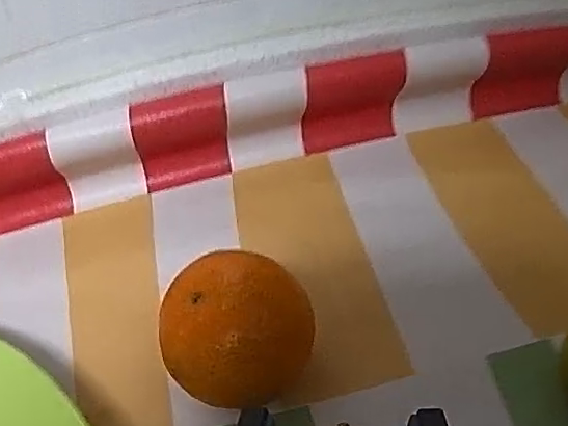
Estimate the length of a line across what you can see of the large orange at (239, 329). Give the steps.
True span ≈ 4.0 cm
Edges: (158, 329), (316, 329)
Span in pixels = 316 − 158 = 158 px
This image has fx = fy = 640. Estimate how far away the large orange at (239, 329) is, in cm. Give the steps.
Distance = focal length × true span ÷ span in pixels = 640 × 4.0 ÷ 158 = 16.2 cm
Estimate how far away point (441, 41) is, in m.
0.229
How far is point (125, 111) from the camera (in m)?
0.212
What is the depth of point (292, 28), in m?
0.231
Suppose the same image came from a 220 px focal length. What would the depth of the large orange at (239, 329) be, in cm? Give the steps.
Distance = focal length × true span ÷ span in pixels = 220 × 4.0 ÷ 158 = 5.6 cm
